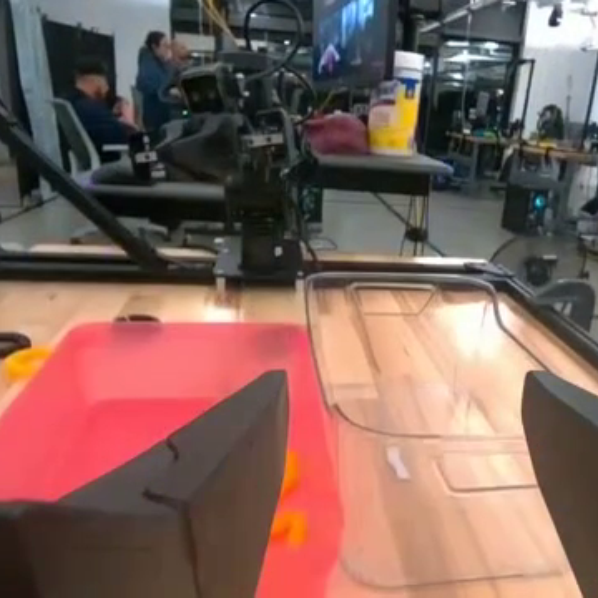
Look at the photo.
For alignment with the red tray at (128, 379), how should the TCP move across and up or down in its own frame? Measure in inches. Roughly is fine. 8 inches to the left / 6 inches down.
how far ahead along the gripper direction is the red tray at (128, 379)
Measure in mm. 298 millimeters.
